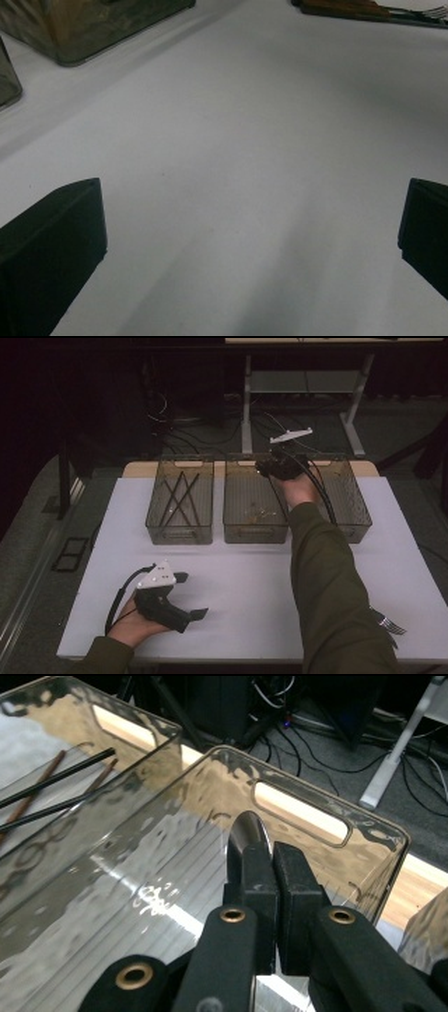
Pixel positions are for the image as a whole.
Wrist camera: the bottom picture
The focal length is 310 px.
Which of these is closer to the viewer: the spot at pixel <161, 784> or the spot at pixel <368, 745>?
The spot at pixel <161, 784>, I think.
How far is the spot at pixel <349, 729> located from the spot at pixel <287, 690>? (in centimetres)
Best guess: 33 cm.
What distance separates the spot at pixel <349, 729> from the camera? (in centimetres)
Close to 131 cm.
What's the z-distance of the spot at pixel <347, 752> from the camera? (in centimetres)
144 cm from the camera.
